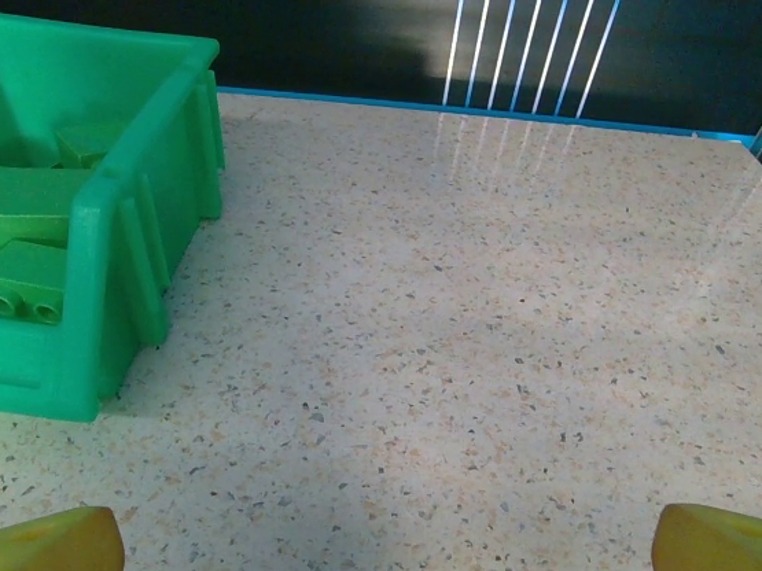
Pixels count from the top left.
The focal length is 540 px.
Depth-wise, along the approach, the green lego near x=24, y=282 lies in front of the fingers by 0.091 m.
Depth-wise, along the approach, the green plastic bin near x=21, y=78 lies in front of the fingers by 0.218 m.
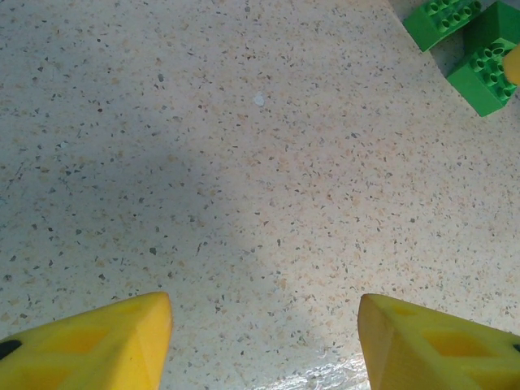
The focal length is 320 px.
Depth-wise, along the approach, the green brick near x=477, y=77 lies in front of the fingers by 0.204 m.
